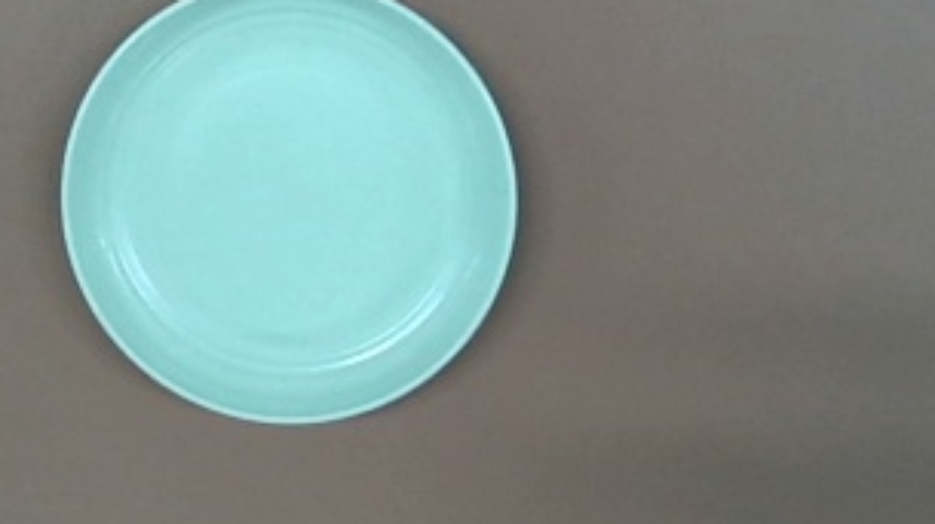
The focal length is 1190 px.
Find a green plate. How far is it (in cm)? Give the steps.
Position in the image: (289, 182)
Opposite edges: (62, 199), (516, 199)
Size in the image = 516 − 62 = 454 px
Physical size ≈ 19.8 cm
Depth = focal length × physical size ÷ size in the image = 1190 × 19.8 ÷ 454 = 51.9 cm
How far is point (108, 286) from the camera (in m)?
0.535
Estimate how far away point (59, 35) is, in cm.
53.5
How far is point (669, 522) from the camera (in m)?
0.557
